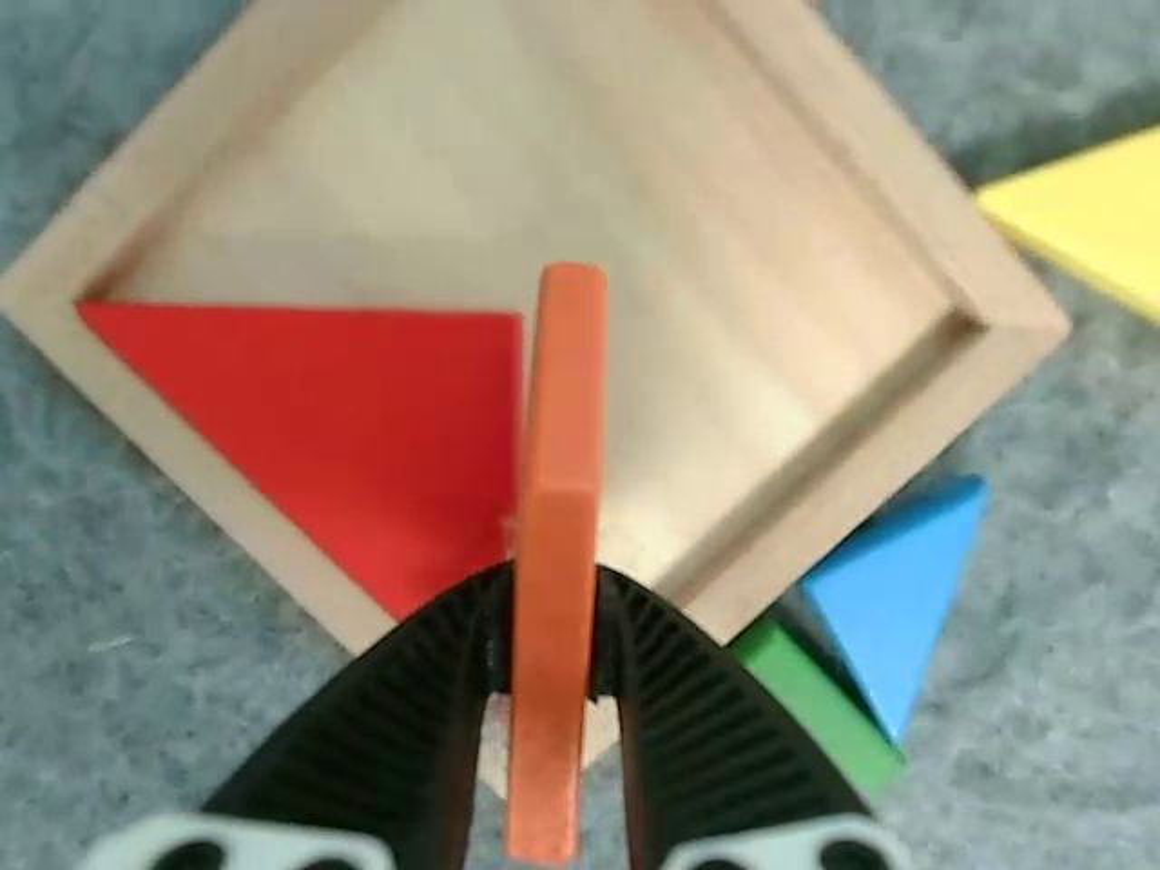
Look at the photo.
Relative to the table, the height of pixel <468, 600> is 0.030 m.
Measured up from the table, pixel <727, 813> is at 0.064 m.
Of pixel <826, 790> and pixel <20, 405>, pixel <826, 790> is higher.
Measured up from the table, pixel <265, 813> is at 0.066 m.
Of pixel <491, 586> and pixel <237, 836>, pixel <491, 586> is lower.
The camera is 0.137 m above the table.
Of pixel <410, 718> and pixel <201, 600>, pixel <201, 600> is lower.
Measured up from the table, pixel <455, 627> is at 0.036 m.
